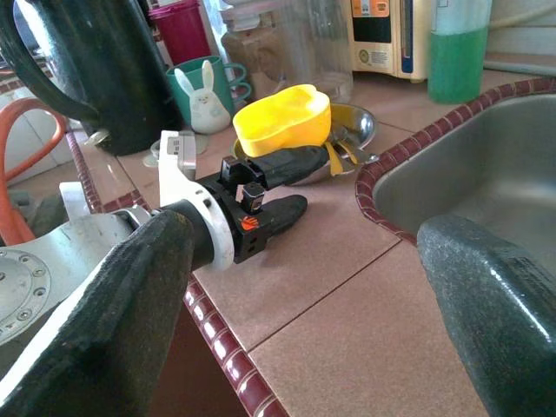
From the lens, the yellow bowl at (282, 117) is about 406 millimeters away.
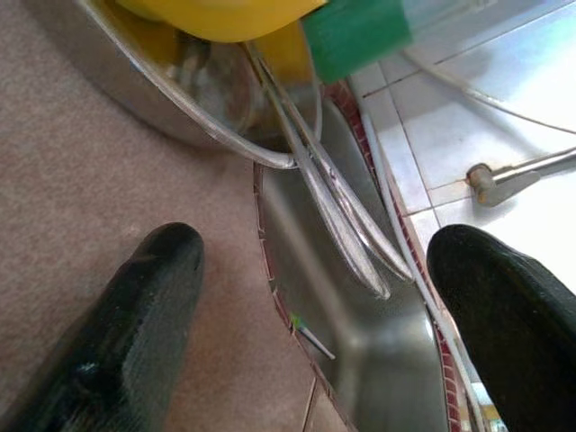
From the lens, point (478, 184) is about 456 millimeters away.
